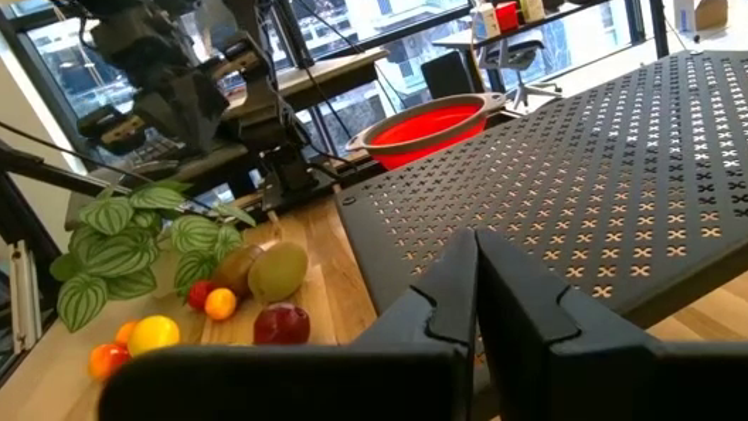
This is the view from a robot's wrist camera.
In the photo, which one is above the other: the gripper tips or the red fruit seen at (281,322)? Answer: the gripper tips
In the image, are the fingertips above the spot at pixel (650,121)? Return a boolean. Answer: false
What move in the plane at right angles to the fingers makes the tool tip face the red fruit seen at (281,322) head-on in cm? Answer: 14.8 cm to the left, 21.2 cm down
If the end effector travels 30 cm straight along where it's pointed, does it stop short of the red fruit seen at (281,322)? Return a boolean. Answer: false
